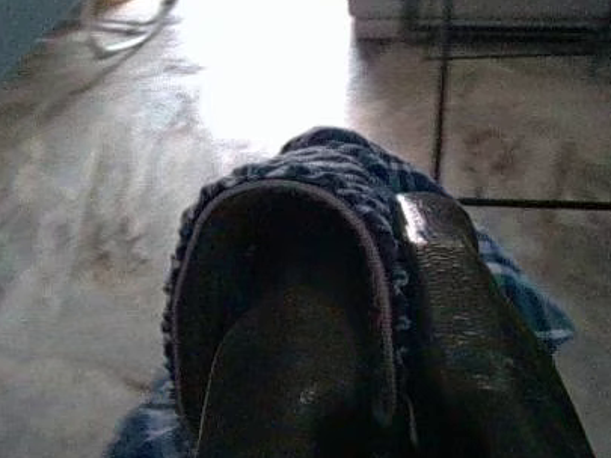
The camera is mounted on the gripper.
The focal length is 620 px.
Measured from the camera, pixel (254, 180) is 3.0 in away.
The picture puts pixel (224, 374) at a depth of 2.4 in.
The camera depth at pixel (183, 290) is 3.2 in.
